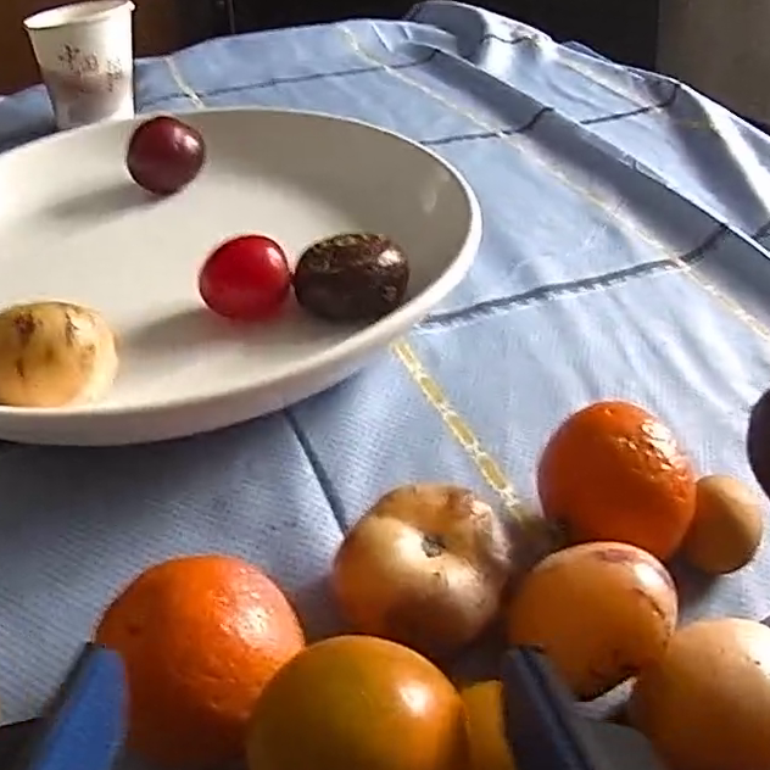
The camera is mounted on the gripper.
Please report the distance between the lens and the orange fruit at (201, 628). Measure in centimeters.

about 14.3 cm

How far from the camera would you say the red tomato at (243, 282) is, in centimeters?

about 25.4 cm

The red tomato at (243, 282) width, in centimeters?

about 3.2 cm

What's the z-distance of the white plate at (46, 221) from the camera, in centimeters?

about 34.0 cm

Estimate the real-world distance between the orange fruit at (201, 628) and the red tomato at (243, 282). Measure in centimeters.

about 14.7 cm

